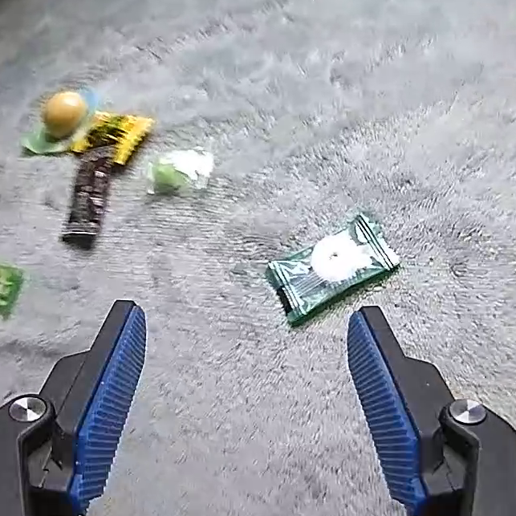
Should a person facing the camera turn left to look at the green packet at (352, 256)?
Yes.
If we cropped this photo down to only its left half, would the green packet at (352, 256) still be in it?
No.
